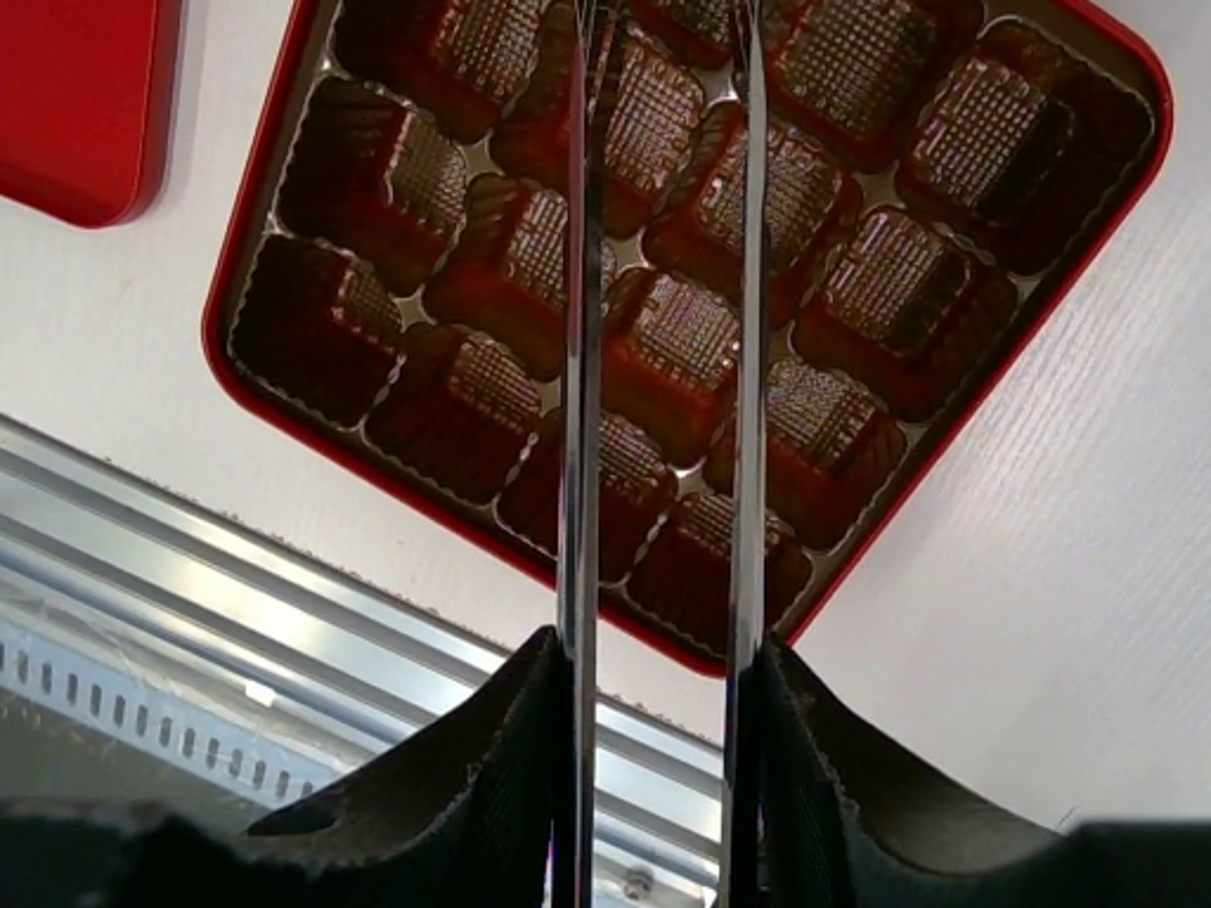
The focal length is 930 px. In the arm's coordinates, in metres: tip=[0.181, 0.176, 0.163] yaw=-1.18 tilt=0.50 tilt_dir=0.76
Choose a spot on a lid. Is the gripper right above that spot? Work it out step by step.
Lid: at (43, 67)
Where the gripper would land: (760, 400)
Gap right in the picture ≈ -0.221 m
Gap up in the picture ≈ 0.093 m
Picture right, in the arm's axes = (cos(yaw), sin(yaw)) = (cos(-1.18), sin(-1.18)) = (0.381, -0.925)
Picture up, in the arm's axes = (-sin(yaw), cos(yaw)) = (0.925, 0.381)
Move = gap right * picture right + gap up * picture up = -0.221 * (0.381, -0.925) + 0.093 * (0.925, 0.381) = (0.002, 0.240) m
New position = tip + move = (0.181, 0.176) + (0.002, 0.240) = (0.183, 0.416) m
Length of the move = sqrt(0.002^2 + 0.240^2) = 0.240 m
Lined up (within 0.02 m)? 0.240 >= 0.02, so no
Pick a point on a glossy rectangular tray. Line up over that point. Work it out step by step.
Glossy rectangular tray: at (973, 121)
Where the gripper would land: (760, 400)
Gap right in the picture ≈ 0.052 m
Gap up in the picture ≈ 0.079 m
Picture right, in the arm's axes = (cos(yaw), sin(yaw)) = (cos(-1.18), sin(-1.18)) = (0.381, -0.925)
Picture up, in the arm's axes = (-sin(yaw), cos(yaw)) = (0.925, 0.381)
Move = gap right * picture right + gap up * picture up = 0.052 * (0.381, -0.925) + 0.079 * (0.925, 0.381) = (0.093, -0.018) m
New position = tip + move = (0.181, 0.176) + (0.093, -0.018) = (0.274, 0.158) m
Length of the move = sqrt(0.093^2 + (-0.018)^2) = 0.095 m
Lined up already (within 0.02 m)? 0.095 >= 0.02, so no
